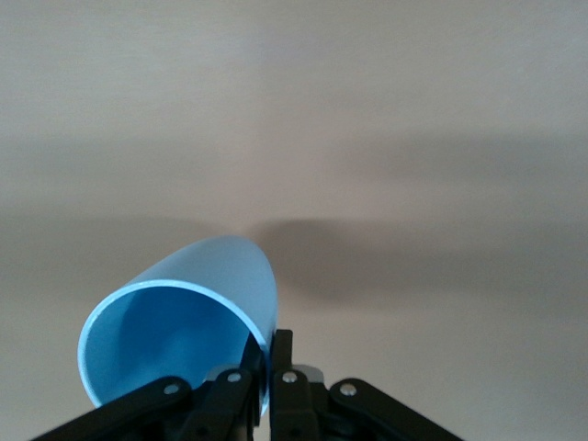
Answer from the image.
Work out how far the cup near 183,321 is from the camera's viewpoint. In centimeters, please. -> 20.6 cm
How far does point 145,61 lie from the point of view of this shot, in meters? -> 0.246 m
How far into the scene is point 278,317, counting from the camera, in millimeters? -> 304 mm
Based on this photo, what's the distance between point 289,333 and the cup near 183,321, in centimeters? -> 8.3 cm
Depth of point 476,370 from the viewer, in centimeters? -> 30.4 cm
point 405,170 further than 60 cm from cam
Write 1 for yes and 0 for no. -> 0
